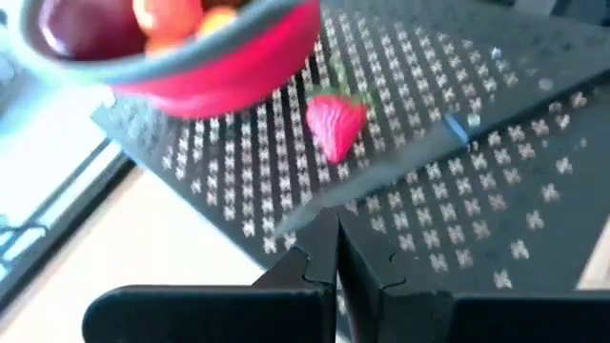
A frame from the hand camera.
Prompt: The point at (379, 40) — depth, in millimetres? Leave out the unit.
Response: 207

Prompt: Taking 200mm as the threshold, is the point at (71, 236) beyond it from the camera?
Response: Yes.

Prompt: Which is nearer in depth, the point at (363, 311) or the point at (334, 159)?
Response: point at (363, 311)

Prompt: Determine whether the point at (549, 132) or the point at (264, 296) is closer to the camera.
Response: point at (264, 296)

